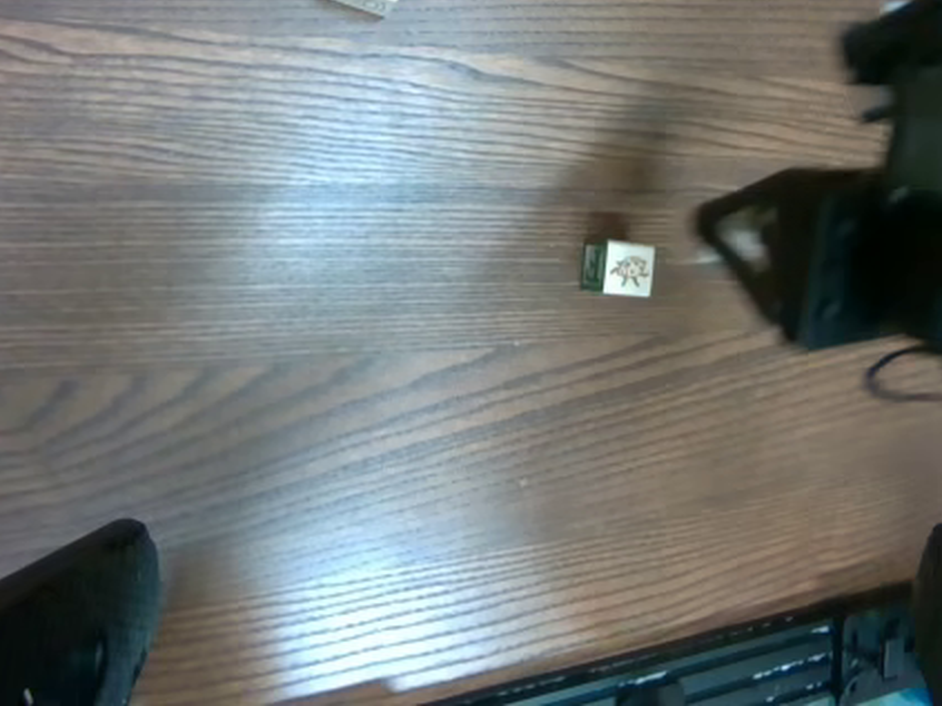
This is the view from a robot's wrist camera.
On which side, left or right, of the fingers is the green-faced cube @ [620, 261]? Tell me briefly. My answer: right.
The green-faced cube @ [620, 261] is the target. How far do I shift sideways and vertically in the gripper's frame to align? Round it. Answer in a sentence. It's 5 centimetres to the right and 8 centimetres down in the gripper's frame.
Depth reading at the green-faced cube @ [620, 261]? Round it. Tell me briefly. 40 centimetres, roughly.
